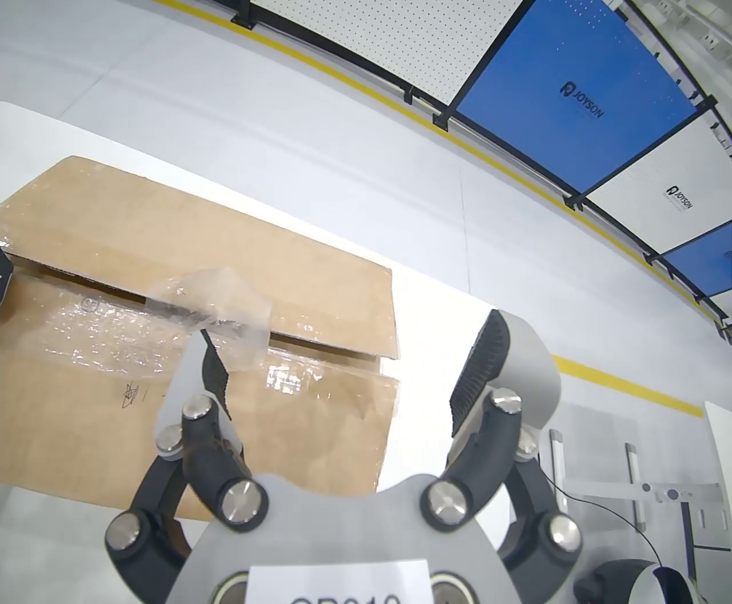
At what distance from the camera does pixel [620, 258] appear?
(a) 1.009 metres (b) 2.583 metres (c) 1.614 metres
b
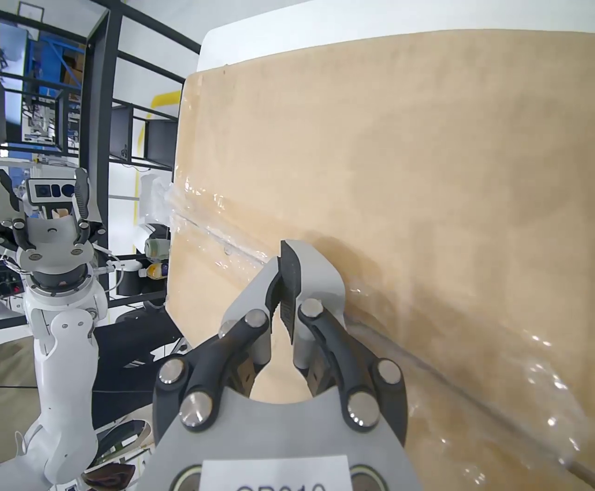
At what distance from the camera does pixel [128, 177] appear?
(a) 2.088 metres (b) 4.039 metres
a
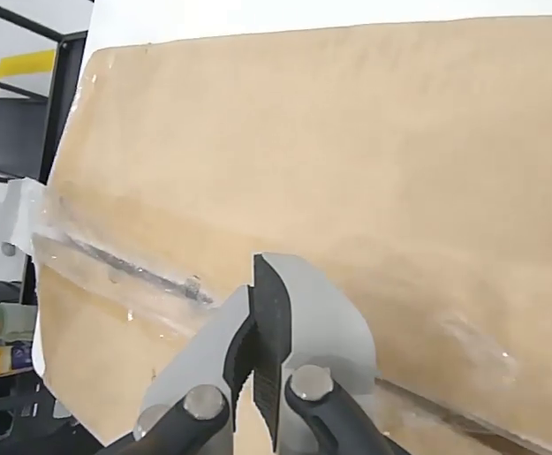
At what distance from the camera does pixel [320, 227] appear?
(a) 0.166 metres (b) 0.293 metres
a
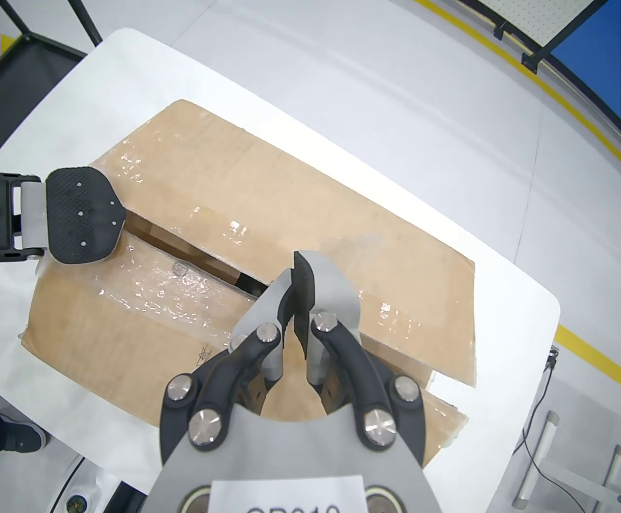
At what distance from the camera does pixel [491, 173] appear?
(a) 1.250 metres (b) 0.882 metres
a
